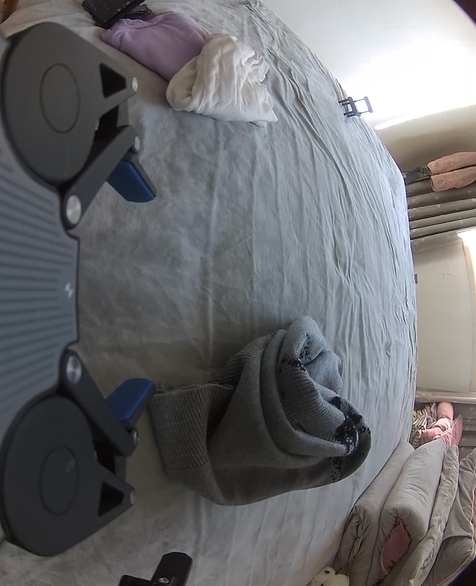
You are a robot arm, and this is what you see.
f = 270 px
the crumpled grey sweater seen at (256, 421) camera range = 0.20 m
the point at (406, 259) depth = 1.08 m
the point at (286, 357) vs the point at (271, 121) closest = The point at (286, 357)
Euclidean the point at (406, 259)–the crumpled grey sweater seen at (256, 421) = 1.26 m
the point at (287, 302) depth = 0.34 m
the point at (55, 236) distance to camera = 0.05 m
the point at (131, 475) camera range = 0.18 m
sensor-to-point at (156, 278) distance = 0.22 m
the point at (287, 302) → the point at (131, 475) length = 0.26 m
